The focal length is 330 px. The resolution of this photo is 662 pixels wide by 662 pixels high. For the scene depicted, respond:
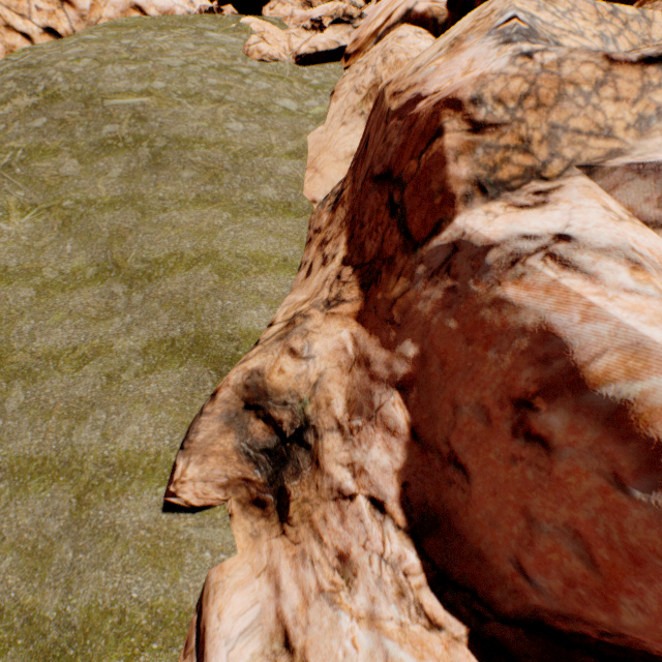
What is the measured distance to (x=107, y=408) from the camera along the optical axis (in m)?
8.88

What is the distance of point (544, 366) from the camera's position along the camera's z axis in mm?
3242

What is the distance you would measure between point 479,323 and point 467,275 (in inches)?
28.4

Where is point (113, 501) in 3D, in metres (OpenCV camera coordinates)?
(-5.05, 3.95, 7.68)

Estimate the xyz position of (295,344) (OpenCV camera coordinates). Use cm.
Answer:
(-81, 32, 747)

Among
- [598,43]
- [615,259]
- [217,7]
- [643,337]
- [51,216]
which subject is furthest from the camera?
[217,7]

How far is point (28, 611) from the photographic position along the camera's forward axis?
7051 millimetres

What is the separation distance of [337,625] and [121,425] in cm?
695

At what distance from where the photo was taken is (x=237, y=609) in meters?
5.88

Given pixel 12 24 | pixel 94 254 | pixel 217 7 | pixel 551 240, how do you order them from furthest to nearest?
pixel 217 7 > pixel 12 24 > pixel 94 254 > pixel 551 240

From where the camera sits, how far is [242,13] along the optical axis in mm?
22734

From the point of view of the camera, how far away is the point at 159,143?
13.5 metres

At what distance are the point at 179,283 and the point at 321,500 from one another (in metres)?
7.69

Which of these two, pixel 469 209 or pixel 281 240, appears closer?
pixel 469 209

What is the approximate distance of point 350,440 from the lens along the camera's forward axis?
601 centimetres

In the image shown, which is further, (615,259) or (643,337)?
(615,259)

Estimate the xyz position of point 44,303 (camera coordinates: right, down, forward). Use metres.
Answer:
(-9.28, -0.89, 10.73)

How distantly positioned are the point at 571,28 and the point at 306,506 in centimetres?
941

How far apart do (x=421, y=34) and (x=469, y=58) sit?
13575 mm

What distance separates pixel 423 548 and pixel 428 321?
3204 millimetres

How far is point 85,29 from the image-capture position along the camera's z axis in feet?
68.4

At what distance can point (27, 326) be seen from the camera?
1040cm

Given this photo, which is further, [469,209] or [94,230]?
[94,230]
